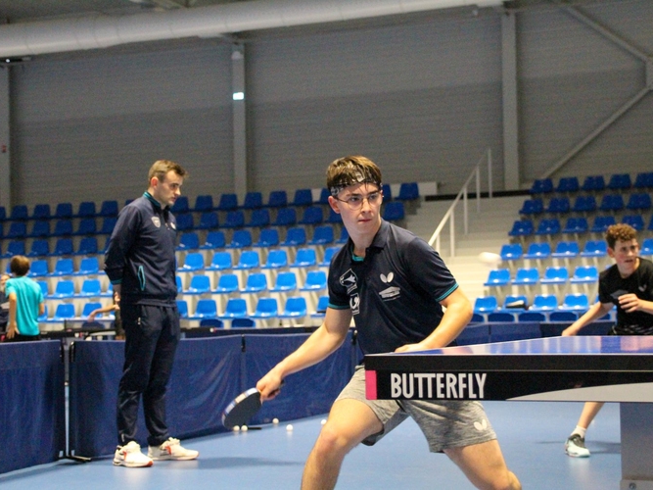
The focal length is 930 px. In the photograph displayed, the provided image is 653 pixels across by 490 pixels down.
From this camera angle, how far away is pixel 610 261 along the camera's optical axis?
15.9 meters

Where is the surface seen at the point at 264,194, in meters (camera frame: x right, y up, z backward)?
(-1.38, 1.13, -20.92)

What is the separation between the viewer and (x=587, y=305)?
47.6ft

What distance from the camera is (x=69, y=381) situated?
21.8 ft

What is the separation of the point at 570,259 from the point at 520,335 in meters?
5.09

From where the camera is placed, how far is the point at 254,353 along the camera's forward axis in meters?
8.69

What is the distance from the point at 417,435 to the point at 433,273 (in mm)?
4760

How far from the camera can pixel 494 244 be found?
17332 millimetres

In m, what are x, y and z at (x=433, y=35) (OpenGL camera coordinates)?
(2.27, 4.45, -19.89)

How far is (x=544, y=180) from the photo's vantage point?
18.1m

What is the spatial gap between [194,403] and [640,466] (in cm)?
529

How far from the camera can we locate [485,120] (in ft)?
64.0

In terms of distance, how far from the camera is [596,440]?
7.19m

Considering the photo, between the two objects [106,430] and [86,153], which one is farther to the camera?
[86,153]

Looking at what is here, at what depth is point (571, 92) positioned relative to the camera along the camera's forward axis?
19.0 metres

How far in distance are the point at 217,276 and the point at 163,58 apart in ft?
22.5

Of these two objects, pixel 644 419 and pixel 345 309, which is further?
pixel 345 309

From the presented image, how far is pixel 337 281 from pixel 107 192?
1949 cm

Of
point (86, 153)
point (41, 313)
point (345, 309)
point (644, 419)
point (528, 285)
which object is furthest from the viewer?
point (86, 153)

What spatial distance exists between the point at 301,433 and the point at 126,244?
2.60 m

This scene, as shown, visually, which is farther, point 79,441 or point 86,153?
point 86,153

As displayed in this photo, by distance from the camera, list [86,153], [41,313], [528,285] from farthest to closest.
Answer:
[86,153] → [528,285] → [41,313]

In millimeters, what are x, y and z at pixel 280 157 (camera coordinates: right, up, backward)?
(-1031, 1963, -20948)
